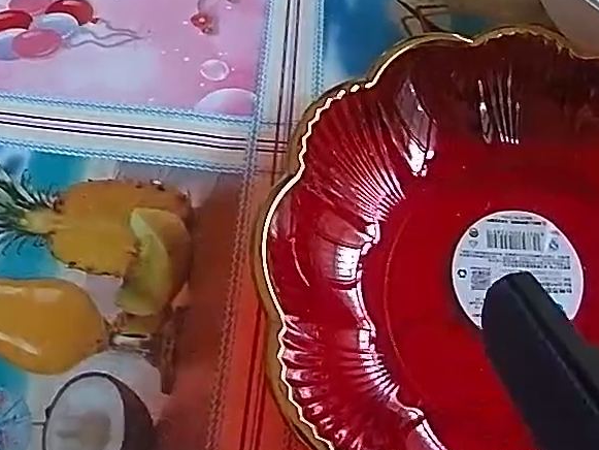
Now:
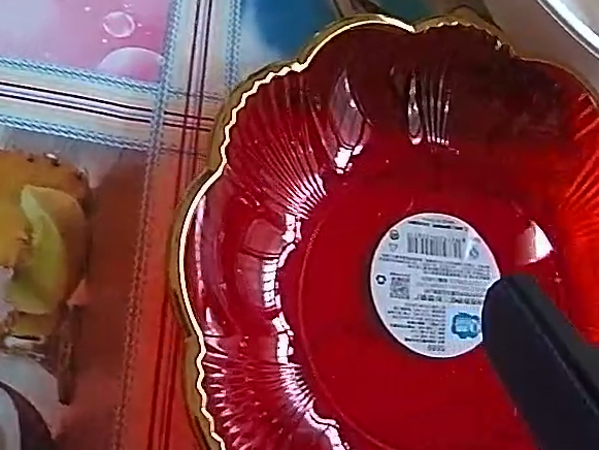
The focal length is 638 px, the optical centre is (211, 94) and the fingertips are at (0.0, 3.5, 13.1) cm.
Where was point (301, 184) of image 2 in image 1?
[379, 188]
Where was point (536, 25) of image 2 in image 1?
[595, 27]
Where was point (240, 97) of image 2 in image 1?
[314, 113]
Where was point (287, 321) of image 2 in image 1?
[369, 314]
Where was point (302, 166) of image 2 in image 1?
[379, 172]
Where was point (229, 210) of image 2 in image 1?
[306, 214]
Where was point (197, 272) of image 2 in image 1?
[277, 271]
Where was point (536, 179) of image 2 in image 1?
out of view
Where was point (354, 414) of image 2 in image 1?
[438, 398]
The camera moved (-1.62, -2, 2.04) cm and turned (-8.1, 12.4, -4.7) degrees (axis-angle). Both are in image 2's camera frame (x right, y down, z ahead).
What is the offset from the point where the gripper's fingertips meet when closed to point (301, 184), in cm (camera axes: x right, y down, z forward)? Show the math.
In image 1: (379, 188)
Lens distortion: small
Corrected for the turn = (379, 188) rotated by (8.1, -12.4, 4.7) degrees = (232, 103)
Disparity in y = 103 - 184 = -81 px
Pixels from centre = 103 - 94 = 9 px
Depth = (focal length * move down - pixels from centre * move ahead) / disparity = (638 * (-2) - 9 * 2.04) / (-81) = (-1276 - 18.36) / (-81) = -1294.36 / (-81) = 16.0 cm
Right of the camera = (x - centre x) * depth / focal length = (301 - 211) * 16.0 / 638 = 2.3 cm
Down from the camera = (y - centre y) * depth / focal length = (184 - 94) * 16.0 / 638 = 2.3 cm
From the fingertips = (right, down, depth) - fingertips = (2.3, 2.3, 16.0) - (0.0, 3.5, 13.1) = (2.3, -1.2, 2.9) cm
Between the fingers? no
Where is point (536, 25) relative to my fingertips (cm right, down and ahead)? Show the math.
In image 1: (595, 27)
Lens distortion: too large to triangulate
Estimated depth ≈ 18.7 cm
Right of the camera ≈ 10.6 cm
Down from the camera ≈ -2.2 cm
From the fingertips = (right, down, depth) - fingertips = (10.6, -2.2, 18.7) - (0.0, 3.5, 13.1) = (10.6, -5.7, 5.6) cm
Between the fingers? no
